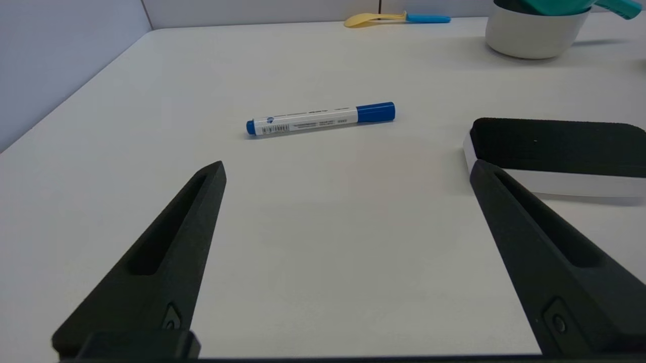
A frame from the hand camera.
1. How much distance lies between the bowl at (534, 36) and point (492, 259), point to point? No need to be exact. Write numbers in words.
Thirty-six centimetres
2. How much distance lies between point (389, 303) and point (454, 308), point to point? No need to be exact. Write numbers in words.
Four centimetres
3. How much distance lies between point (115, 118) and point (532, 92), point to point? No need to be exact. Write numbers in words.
Fifty-two centimetres
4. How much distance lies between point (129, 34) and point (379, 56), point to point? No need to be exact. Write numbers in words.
Forty-six centimetres
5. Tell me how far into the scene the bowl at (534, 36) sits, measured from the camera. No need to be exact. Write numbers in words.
Forty-three centimetres
